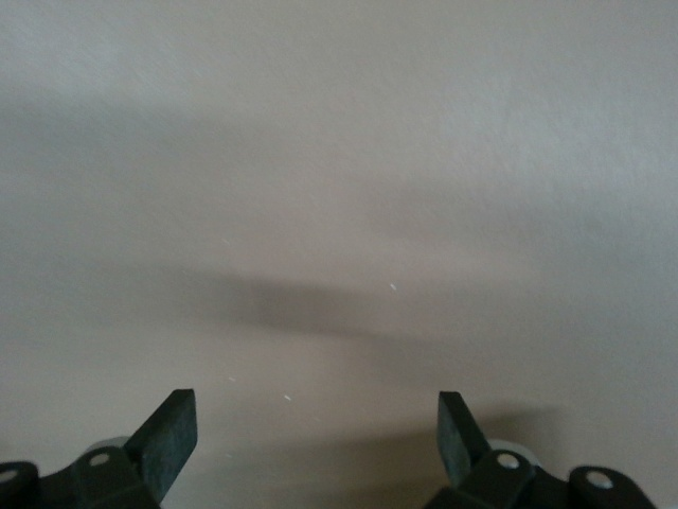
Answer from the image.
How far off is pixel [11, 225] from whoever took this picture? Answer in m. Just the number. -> 0.220
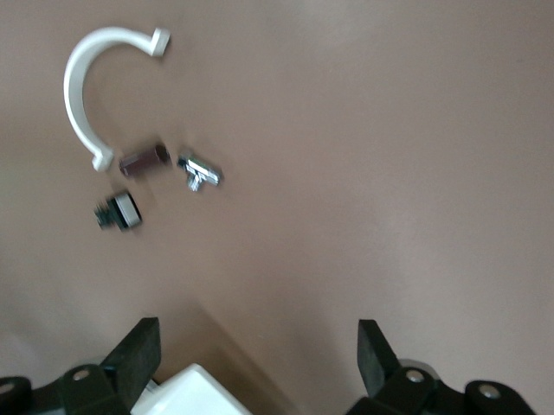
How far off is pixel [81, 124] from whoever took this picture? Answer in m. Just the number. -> 0.448
